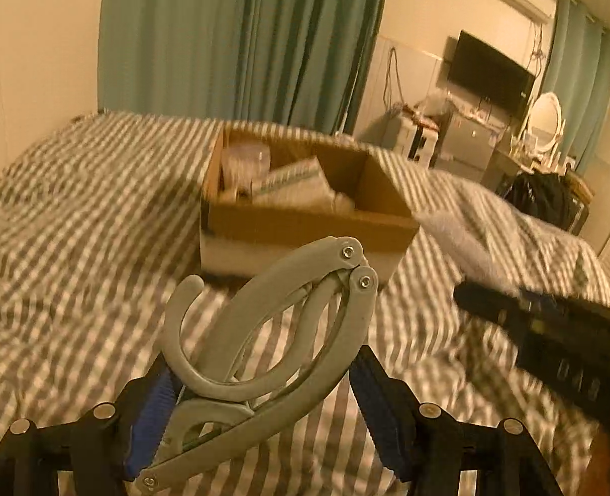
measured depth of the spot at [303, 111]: 2268 mm.
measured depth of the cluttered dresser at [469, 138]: 1750 mm.
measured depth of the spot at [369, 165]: 428 mm.
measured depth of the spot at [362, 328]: 108 mm.
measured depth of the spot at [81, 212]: 331 mm.
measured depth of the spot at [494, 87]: 1777 mm.
